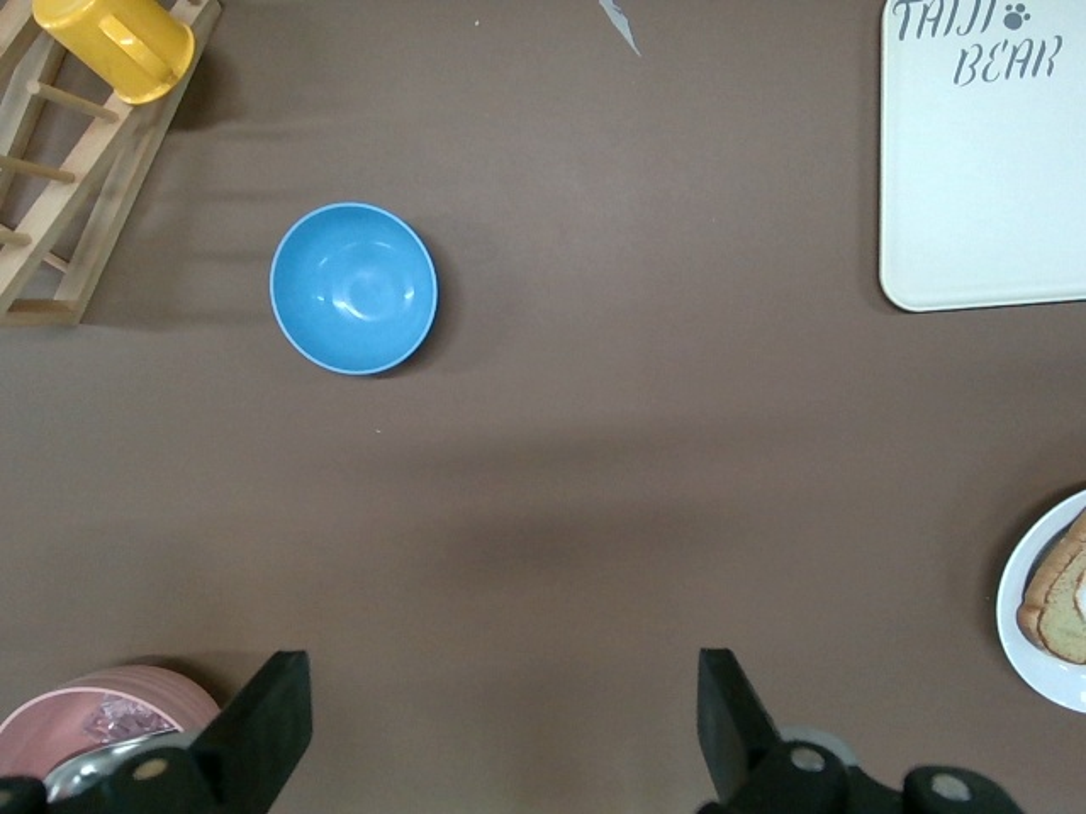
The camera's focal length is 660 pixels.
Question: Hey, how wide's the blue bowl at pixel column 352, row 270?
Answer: 0.133 m.

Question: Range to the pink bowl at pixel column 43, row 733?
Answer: 0.598 m.

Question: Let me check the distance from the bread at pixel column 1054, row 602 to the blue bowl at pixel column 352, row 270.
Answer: 0.666 m.

